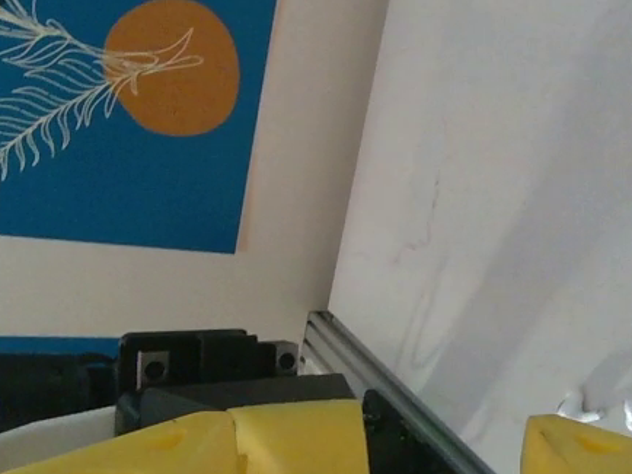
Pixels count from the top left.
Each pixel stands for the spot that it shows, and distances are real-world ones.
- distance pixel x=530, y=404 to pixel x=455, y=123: 27.8 cm
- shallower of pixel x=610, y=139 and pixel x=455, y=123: pixel x=610, y=139
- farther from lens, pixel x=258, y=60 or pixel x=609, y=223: pixel x=258, y=60
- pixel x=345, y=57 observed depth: 77.4 cm
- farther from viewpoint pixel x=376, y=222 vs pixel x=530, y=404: pixel x=376, y=222
